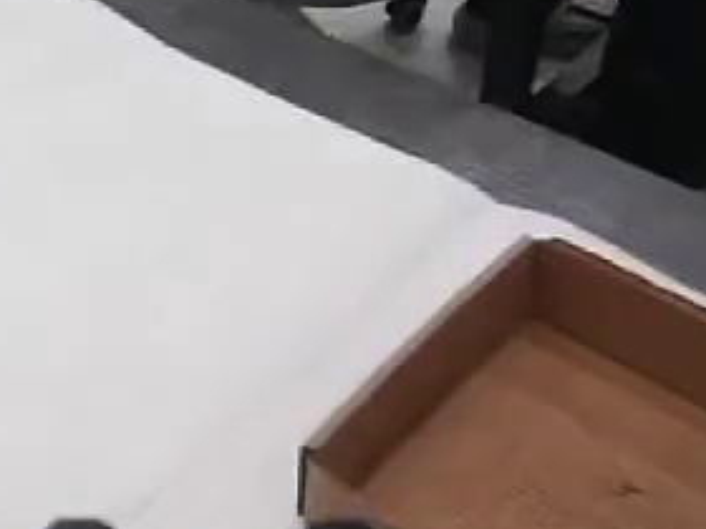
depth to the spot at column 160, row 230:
22 inches
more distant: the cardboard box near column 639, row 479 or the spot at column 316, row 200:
the spot at column 316, row 200
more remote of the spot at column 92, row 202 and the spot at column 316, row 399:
the spot at column 92, row 202
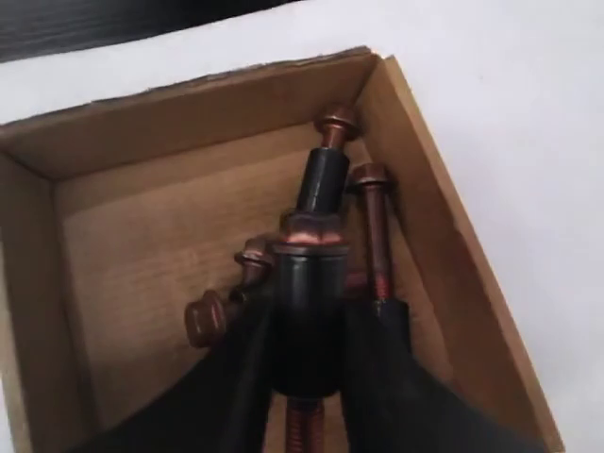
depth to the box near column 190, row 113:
7 inches
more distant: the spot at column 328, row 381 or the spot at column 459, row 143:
the spot at column 459, row 143
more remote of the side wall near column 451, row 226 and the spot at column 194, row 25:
the spot at column 194, row 25
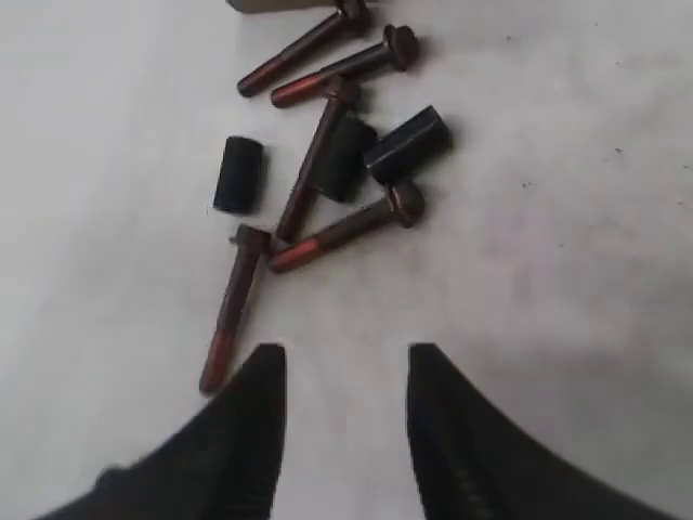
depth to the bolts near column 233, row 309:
9 inches
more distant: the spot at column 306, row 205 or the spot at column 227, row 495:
the spot at column 306, row 205
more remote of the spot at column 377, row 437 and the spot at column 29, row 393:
the spot at column 29, row 393
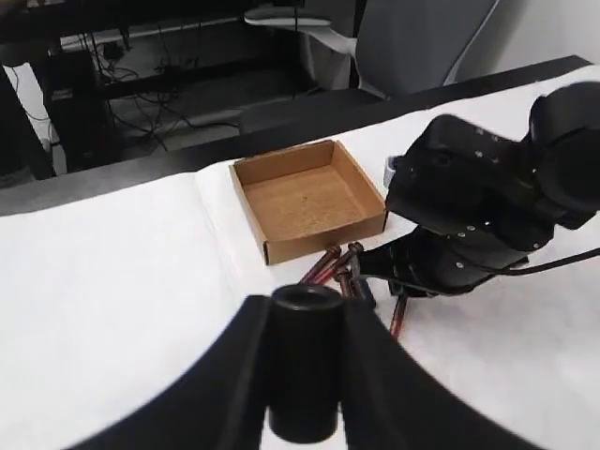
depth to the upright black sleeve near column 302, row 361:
4 inches
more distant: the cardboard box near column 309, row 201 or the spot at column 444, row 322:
the cardboard box near column 309, row 201
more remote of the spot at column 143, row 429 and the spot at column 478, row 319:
the spot at column 478, row 319
